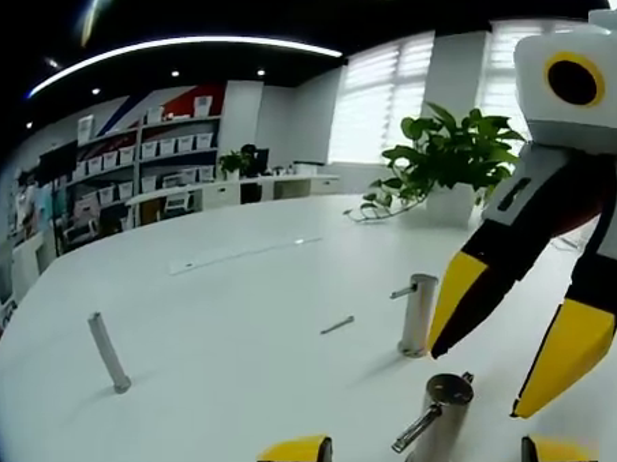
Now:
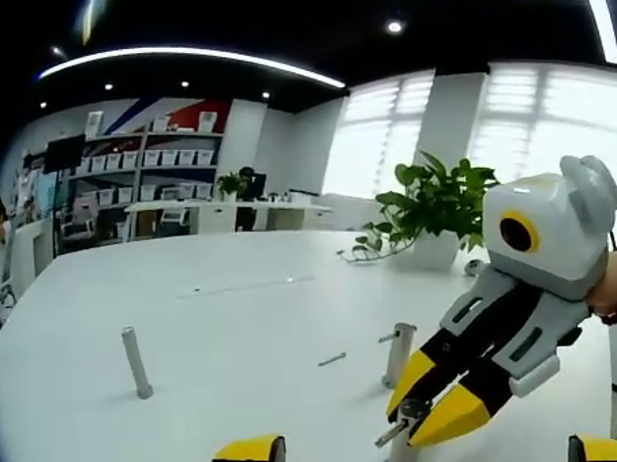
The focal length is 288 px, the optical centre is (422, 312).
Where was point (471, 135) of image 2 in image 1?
[478, 93]
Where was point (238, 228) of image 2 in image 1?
[243, 203]
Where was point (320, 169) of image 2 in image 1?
[323, 139]
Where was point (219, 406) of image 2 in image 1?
[201, 393]
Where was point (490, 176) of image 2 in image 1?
[504, 125]
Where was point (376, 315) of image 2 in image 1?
[388, 270]
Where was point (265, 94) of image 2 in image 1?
[260, 72]
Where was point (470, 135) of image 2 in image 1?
[476, 93]
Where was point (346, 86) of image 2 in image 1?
[343, 55]
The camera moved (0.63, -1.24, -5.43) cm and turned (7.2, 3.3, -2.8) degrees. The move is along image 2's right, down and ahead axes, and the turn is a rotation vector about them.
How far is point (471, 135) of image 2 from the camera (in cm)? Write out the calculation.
Same point in image 1: (478, 93)
Lens distortion: too large to triangulate
Depth by eye ≈ 241.9 cm
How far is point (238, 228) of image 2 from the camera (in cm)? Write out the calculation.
Same point in image 1: (243, 203)
Lens distortion: too large to triangulate
Depth by eye ≈ 306.0 cm
